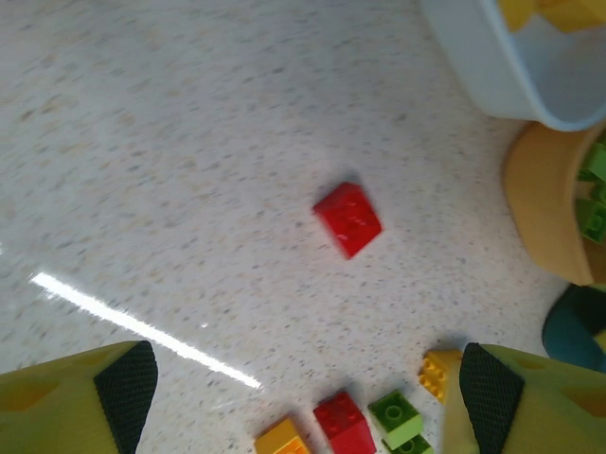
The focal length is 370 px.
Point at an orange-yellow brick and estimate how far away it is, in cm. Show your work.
Position in the image: (438, 361)
Edge pixels: (429, 390), (445, 350)
Size in pixels = sqrt((445 - 429)^2 + (390 - 350)^2) = 43 px
Physical size: about 3.7 cm
Distance = focal length * physical size / size in pixels = 370 * 3.7 / 43 = 31.8 cm
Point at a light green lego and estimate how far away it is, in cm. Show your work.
Position in the image: (399, 421)
Edge pixels: (378, 429), (414, 408)
Size in pixels = sqrt((414 - 378)^2 + (429 - 408)^2) = 42 px
Physical size: about 3.4 cm
Distance = focal length * physical size / size in pixels = 370 * 3.4 / 42 = 30.0 cm
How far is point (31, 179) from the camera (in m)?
0.19
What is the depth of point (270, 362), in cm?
26.4
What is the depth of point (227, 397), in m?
0.26
